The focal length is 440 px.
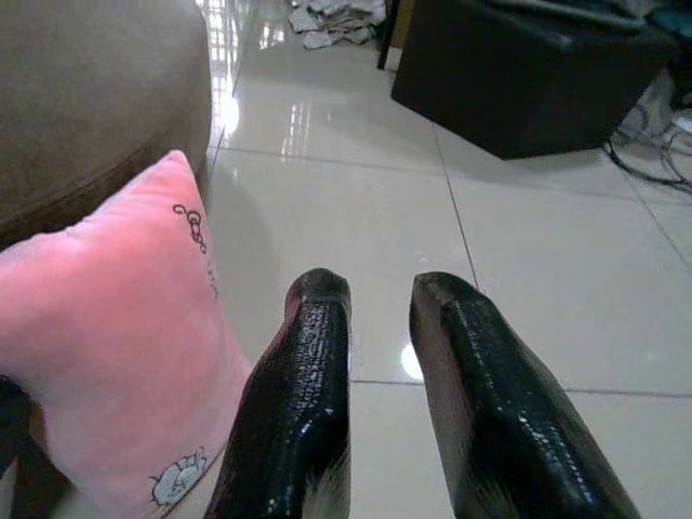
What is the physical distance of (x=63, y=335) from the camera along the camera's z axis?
322 mm

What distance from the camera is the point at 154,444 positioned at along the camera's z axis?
429 millimetres

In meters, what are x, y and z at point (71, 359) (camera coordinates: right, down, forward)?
(-0.207, 0.078, 0.333)

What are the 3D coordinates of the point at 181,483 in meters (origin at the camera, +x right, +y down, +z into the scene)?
(-0.182, 0.253, 0.489)

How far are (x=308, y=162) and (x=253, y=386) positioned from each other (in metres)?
0.94

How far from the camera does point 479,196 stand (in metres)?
1.00

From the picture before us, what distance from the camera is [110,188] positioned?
17.12 inches

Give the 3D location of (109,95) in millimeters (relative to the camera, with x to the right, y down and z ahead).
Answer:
(-235, -160, 439)

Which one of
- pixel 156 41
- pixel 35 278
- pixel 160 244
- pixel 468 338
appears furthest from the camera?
pixel 156 41

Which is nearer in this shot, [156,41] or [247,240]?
[156,41]

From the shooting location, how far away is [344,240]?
2.815ft

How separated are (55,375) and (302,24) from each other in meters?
1.34

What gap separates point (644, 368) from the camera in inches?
30.98

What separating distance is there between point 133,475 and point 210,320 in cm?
16.2

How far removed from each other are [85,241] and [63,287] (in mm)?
42

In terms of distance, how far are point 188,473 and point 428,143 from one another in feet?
2.92

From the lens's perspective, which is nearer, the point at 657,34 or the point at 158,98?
the point at 158,98

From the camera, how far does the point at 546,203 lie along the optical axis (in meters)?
1.02

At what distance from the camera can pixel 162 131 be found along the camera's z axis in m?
0.49

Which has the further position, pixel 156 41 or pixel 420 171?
pixel 420 171

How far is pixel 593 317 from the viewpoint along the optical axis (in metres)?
0.83

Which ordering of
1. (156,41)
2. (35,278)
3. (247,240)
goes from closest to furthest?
(35,278)
(156,41)
(247,240)

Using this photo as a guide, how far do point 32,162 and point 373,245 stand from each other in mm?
584
